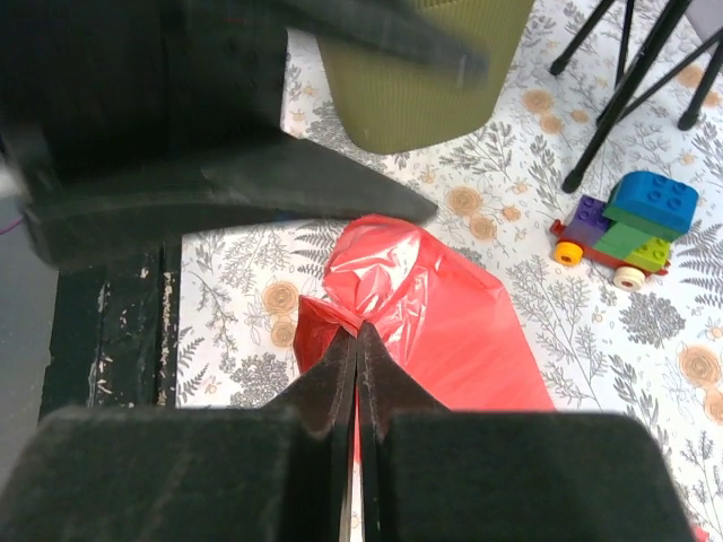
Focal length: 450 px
Prompt: Can you tell how far the point at <86, 334> is from the camera? Tell me briefly.
Response: Maybe 48.4 centimeters.

Prompt: between the point at <697, 25> and the point at <297, 197> which is further from camera
Tell me briefly.
Response: The point at <697, 25> is the farther one.

Prompt: Give me the depth of the point at <367, 357>. Tell me briefly.
Response: Its depth is about 11.1 centimeters.

